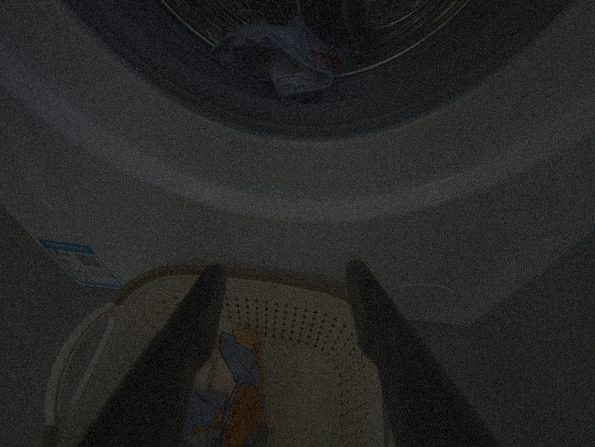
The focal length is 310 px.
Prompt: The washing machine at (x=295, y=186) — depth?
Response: roughly 27.0 cm

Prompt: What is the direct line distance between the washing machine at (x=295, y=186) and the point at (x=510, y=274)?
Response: roughly 25.1 cm

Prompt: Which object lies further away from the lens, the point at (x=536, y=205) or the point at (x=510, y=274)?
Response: the point at (x=510, y=274)

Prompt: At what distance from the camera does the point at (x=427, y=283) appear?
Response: roughly 35.5 cm

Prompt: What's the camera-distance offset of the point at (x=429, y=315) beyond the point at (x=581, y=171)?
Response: roughly 21.0 cm

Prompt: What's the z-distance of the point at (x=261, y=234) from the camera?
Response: roughly 30.2 cm

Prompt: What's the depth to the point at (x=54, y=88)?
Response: roughly 20.8 cm

